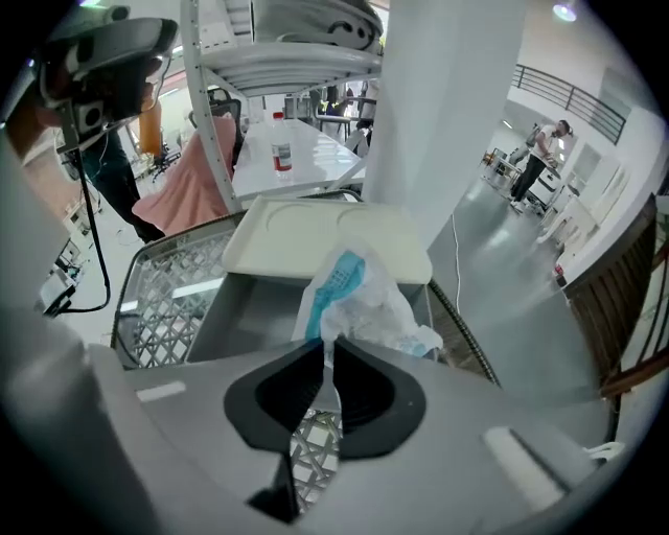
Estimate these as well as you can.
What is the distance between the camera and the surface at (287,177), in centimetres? 54.2
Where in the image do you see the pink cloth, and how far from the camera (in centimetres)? (193,183), 63.5 centimetres
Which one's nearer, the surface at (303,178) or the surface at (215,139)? surface at (215,139)
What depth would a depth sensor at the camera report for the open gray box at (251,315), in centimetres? 21.1
